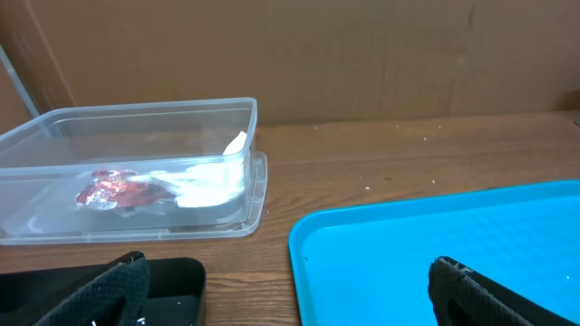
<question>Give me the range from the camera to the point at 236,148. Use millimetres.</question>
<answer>396 millimetres</answer>
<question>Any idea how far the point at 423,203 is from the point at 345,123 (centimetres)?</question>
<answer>29.1 centimetres</answer>
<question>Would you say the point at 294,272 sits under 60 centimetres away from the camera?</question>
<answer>yes</answer>
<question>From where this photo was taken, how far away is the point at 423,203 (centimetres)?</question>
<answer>35.7 centimetres</answer>
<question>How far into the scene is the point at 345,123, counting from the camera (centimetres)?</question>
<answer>61.1 centimetres</answer>
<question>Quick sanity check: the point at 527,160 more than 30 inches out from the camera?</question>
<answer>no</answer>
